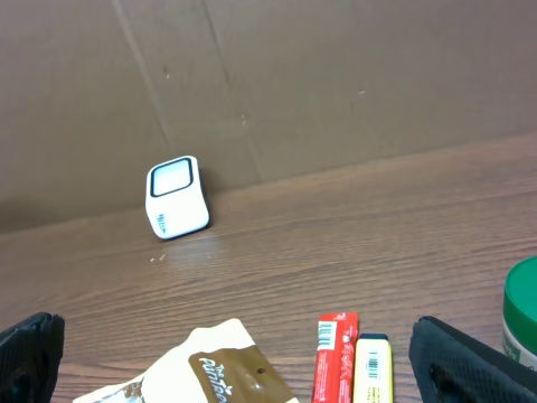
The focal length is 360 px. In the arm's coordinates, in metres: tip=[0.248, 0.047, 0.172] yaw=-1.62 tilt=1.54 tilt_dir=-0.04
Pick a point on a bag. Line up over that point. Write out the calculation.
Bag: at (208, 369)
Spot straight below the gripper: below the picture
Offset right in the picture: about -0.075 m
Offset up in the picture: about 0.127 m
Picture right, in the arm's axes = (cos(yaw), sin(yaw)) = (cos(-1.62), sin(-1.62)) = (-0.049, -0.999)
Picture up, in the arm's axes = (-sin(yaw), cos(yaw)) = (0.999, -0.049)
Move = offset right * picture right + offset up * picture up = -0.075 * (-0.049, -0.999) + 0.127 * (0.999, -0.049) = (0.131, 0.069) m
New position = tip + move = (0.248, 0.047) + (0.131, 0.069) = (0.379, 0.116) m
Distance to move = sqrt(0.131^2 + 0.069^2) = 0.148 m
Already lined up (within 0.02 m)? 0.148 >= 0.02, so no
